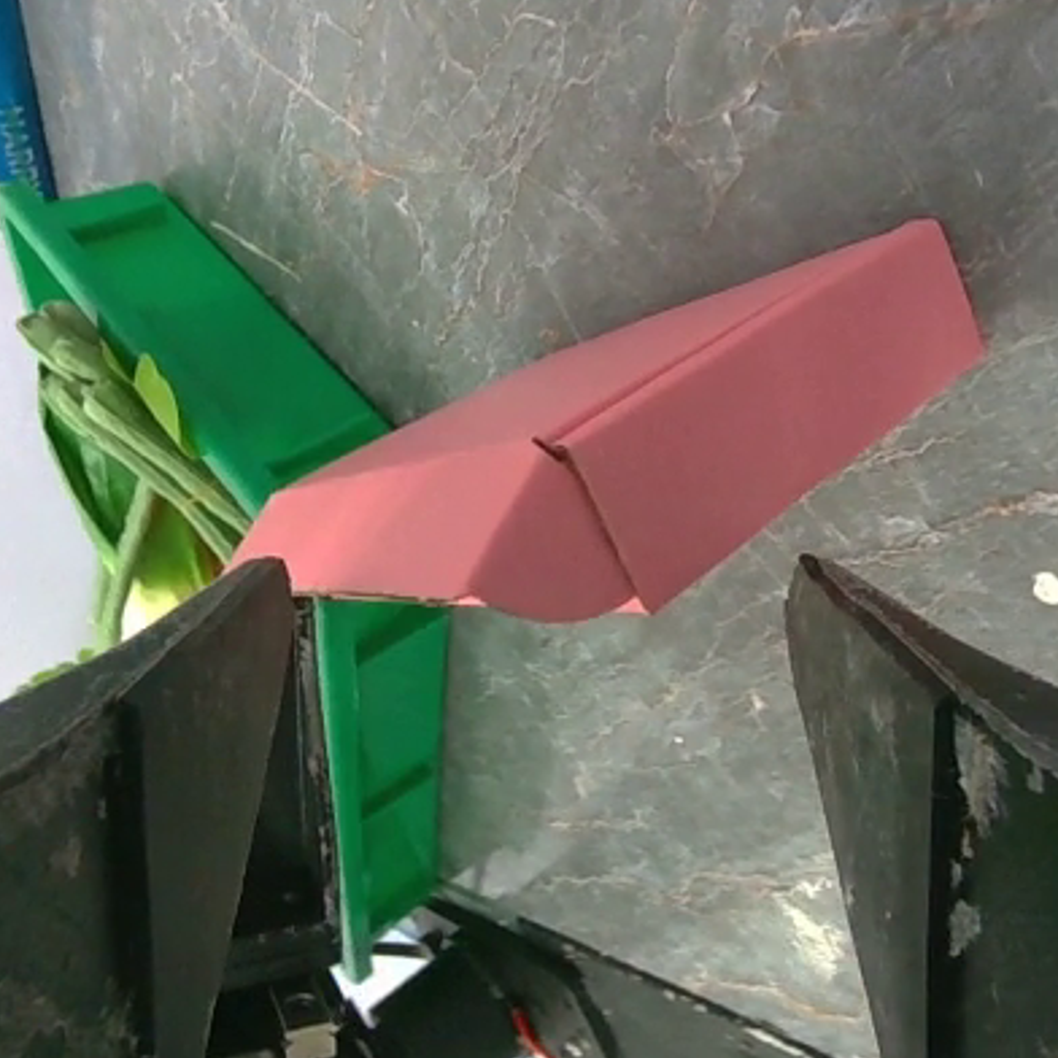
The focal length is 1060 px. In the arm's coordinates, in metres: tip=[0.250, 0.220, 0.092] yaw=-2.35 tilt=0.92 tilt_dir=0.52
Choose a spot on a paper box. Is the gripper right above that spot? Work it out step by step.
Paper box: pixel (589, 484)
Spot straight below the gripper: (891, 382)
Gap right in the image ≈ 0.009 m, ignoring height (the point only appears left of the landing spot because of the viewpoint)
Gap up in the image ≈ 0.024 m, ignoring height (the point only appears below the landing spot because of the viewpoint)
Image right, in the arm's axes = (cos(yaw), sin(yaw)) = (cos(-2.35), sin(-2.35)) = (-0.703, -0.711)
Image up, in the arm's axes = (-sin(yaw), cos(yaw)) = (0.711, -0.703)
Move = gap right * image right + gap up * image up = 0.009 * (-0.703, -0.711) + 0.024 * (0.711, -0.703) = (0.011, -0.023) m
Goal = tip + move = (0.250, 0.220) + (0.011, -0.023) = (0.261, 0.197) m
Distance to move = sqrt(0.011^2 + (-0.023)^2) = 0.025 m
Lined up (within 0.02 m)? 0.025 >= 0.02, so no
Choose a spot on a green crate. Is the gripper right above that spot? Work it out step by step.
Green crate: pixel (271, 414)
Spot straight below the gripper: (891, 382)
Gap right in the image ≈ -0.193 m
Gap up in the image ≈ -0.096 m
Image right, in the arm's axes = (cos(yaw), sin(yaw)) = (cos(-2.35), sin(-2.35)) = (-0.703, -0.711)
Image up, in the arm's axes = (-sin(yaw), cos(yaw)) = (0.711, -0.703)
Move = gap right * image right + gap up * image up = -0.193 * (-0.703, -0.711) + (-0.096) * (0.711, -0.703) = (0.067, 0.205) m
Goal = tip + move = (0.250, 0.220) + (0.067, 0.205) = (0.317, 0.425) m
Distance to move = sqrt(0.067^2 + 0.205^2) = 0.216 m
Lined up (within 0.02 m)? 0.216 >= 0.02, so no
